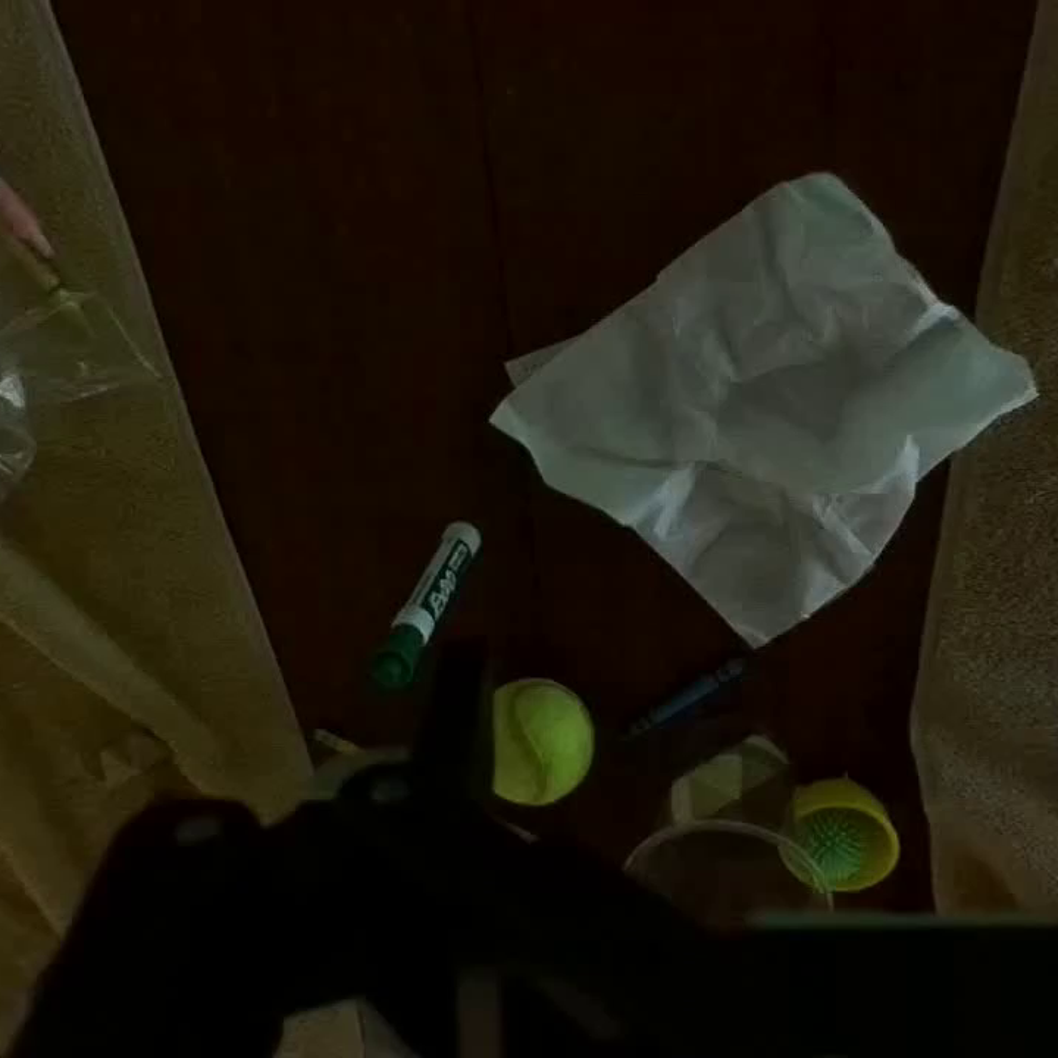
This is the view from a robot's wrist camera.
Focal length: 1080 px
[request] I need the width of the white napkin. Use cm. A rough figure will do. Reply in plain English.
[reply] About 17 cm across.
